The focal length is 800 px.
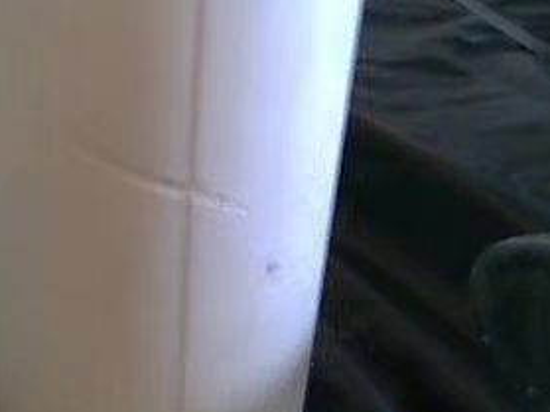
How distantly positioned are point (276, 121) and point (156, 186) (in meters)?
0.010

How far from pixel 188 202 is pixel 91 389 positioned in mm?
19

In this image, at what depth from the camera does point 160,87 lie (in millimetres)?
54

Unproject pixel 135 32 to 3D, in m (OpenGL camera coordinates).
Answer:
(-0.010, 0.012, -0.053)

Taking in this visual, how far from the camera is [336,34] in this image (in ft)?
0.201

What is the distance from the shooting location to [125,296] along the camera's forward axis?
0.197 ft

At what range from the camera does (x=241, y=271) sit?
61mm

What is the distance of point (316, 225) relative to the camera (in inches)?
2.67

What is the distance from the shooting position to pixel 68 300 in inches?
2.40

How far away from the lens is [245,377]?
6.7 cm

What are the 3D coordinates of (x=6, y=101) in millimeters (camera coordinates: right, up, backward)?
(-20, 8, -57)

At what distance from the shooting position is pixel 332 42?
0.061 metres

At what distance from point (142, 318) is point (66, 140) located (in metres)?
0.015

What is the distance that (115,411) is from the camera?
2.53 inches

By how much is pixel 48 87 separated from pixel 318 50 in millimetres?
20

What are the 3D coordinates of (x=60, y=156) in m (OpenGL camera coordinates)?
(-0.016, 0.004, -0.057)
